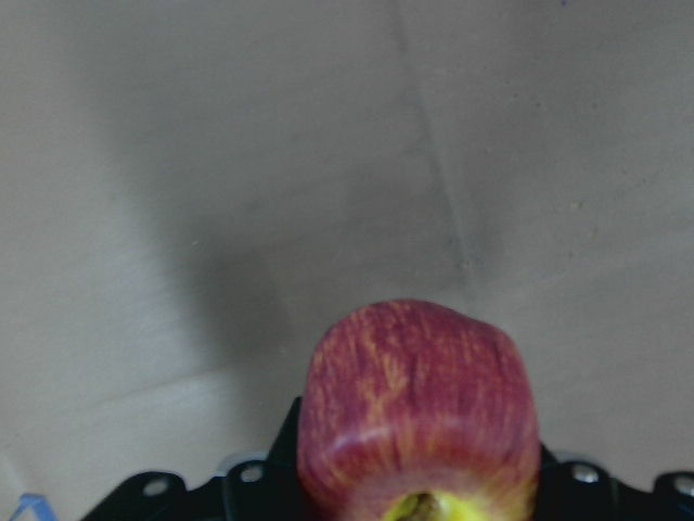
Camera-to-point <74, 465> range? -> ~9.8 in
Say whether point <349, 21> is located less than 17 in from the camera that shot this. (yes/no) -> Yes
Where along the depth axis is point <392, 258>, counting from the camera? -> ~8.7 in
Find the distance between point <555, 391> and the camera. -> ~9.3 in
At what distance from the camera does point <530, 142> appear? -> ~8.2 in
